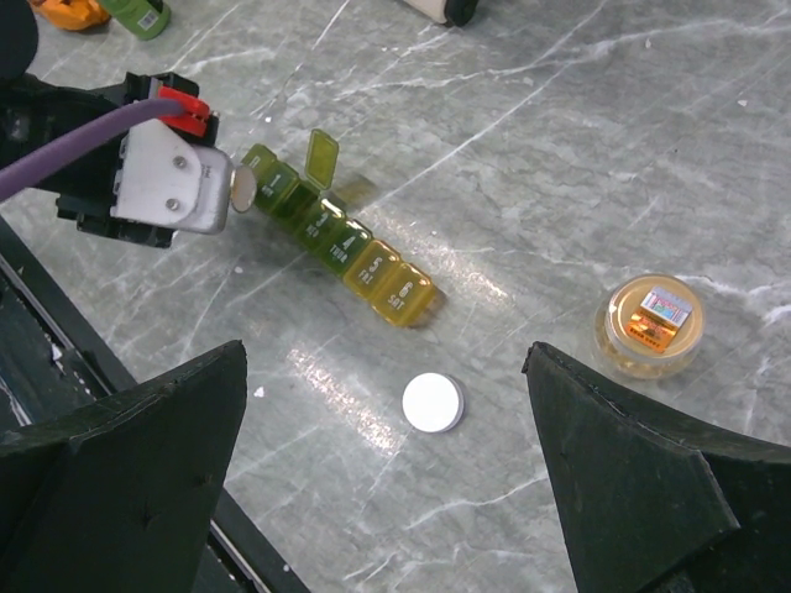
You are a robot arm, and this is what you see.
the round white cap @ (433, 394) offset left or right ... 2.3 centimetres right
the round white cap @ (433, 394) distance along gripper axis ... 7.3 centimetres
